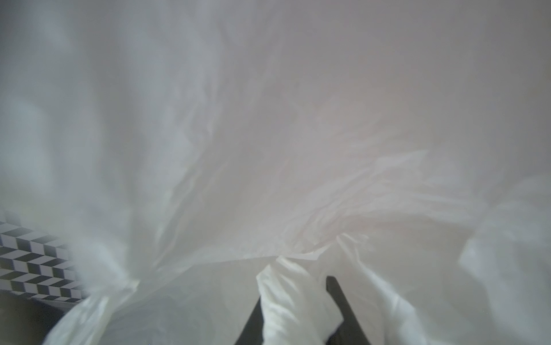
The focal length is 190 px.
**How far away from the viewer does pixel (61, 289) sit? Use millimeters. Roughly is fine. Tell me briefly.**
The distance between the lens and pixel (61, 289) is 121 mm.

**Where along the depth axis is pixel (71, 292), counting from the camera? Use millimeters. Roughly is fine. Tell me briefly.**
Pixel (71, 292) appears at a camera distance of 121 mm.

**Pixel (71, 292) from pixel (61, 289), distance? Use millimeters. Roughly is fine. Tell me briefly.**
As the crow flies, pixel (71, 292) to pixel (61, 289) is 6 mm.

